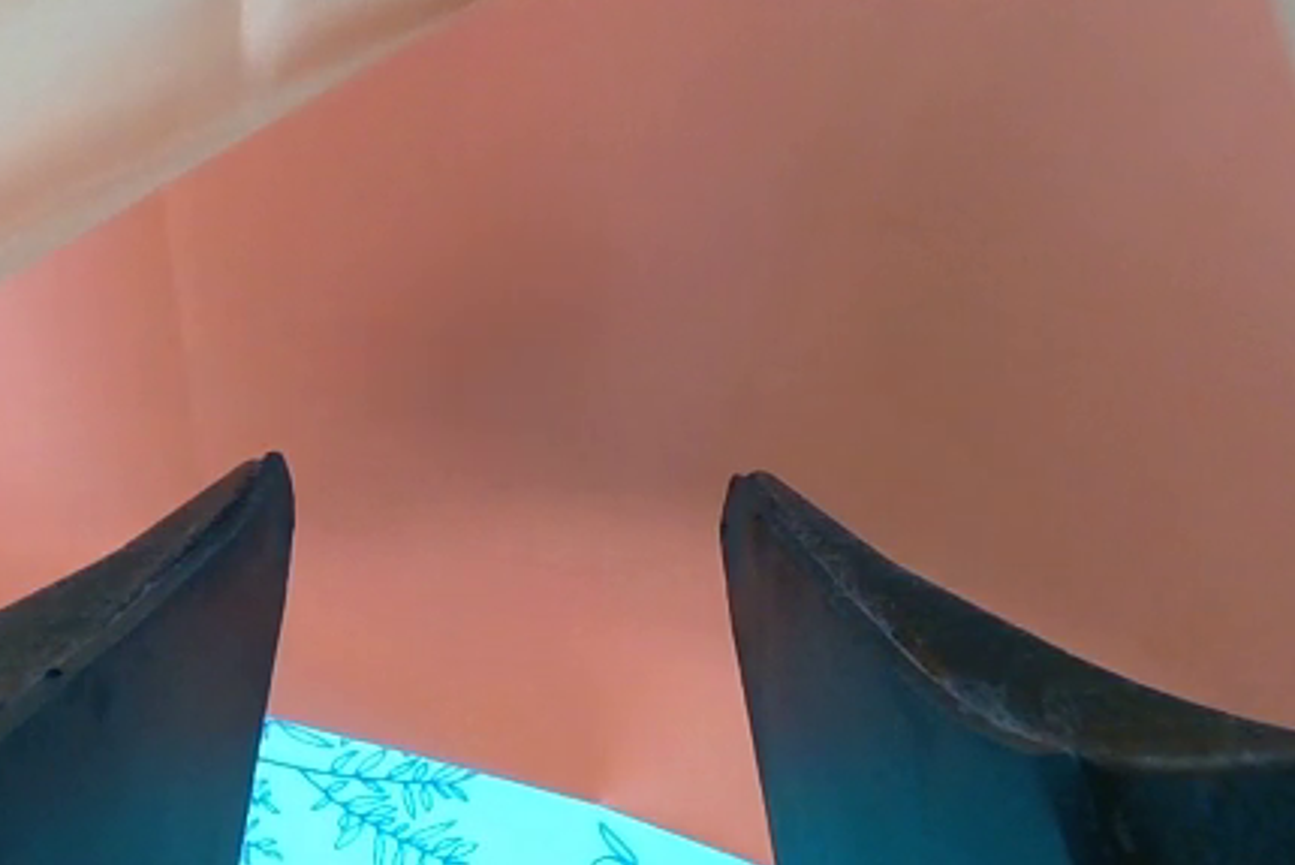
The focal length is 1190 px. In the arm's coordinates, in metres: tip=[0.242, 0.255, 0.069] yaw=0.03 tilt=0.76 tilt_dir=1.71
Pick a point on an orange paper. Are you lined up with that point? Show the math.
Orange paper: pixel (889, 179)
Going straight down, the gripper lands at: (543, 415)
Gap right in the picture ≈ 0.057 m
Gap up in the picture ≈ 0.041 m
Picture right, in the arm's axes = (cos(yaw), sin(yaw)) = (cos(0.03), sin(0.03)) = (1.000, 0.030)
Picture up, in the arm's axes = (-sin(yaw), cos(yaw)) = (-0.030, 1.000)
Move = gap right × picture right + gap up × picture up = 0.057 × (1.000, 0.030) + 0.041 × (-0.030, 1.000) = (0.056, 0.043) m
Target = tip + move = (0.242, 0.255) + (0.056, 0.043) = (0.298, 0.298) m
Length of the move = √(0.056² + 0.043²) = 0.071 m
Lined up (within 0.02 m)? 0.071 ≥ 0.02, so no
